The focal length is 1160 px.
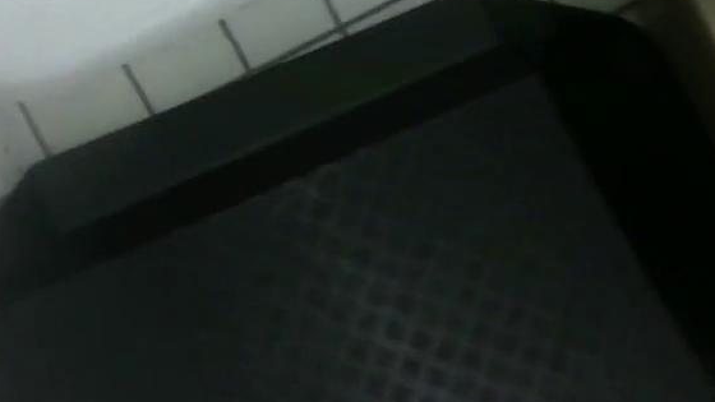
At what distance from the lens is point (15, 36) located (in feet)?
0.914

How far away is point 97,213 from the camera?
0.392 meters

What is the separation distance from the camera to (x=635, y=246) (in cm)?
45.5

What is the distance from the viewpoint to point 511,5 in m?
0.432

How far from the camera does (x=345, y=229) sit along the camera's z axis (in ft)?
1.428

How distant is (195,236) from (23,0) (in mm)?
158

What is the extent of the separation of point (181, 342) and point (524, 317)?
0.425ft

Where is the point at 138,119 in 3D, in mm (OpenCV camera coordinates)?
(-81, -30, 430)

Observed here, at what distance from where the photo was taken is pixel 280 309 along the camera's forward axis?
426mm

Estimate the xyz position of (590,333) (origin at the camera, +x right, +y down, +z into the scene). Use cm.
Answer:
(9.0, 5.1, 44.7)

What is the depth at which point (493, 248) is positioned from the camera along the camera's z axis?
445 millimetres

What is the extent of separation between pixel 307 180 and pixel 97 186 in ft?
0.266

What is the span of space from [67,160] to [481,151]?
0.518 ft

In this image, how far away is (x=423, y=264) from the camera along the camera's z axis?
43.9cm

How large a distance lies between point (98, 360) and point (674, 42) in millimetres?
241

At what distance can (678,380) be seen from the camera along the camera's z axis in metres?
0.450

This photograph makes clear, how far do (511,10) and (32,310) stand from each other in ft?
0.673

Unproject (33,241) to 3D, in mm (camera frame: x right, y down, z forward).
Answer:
(-110, 14, 395)
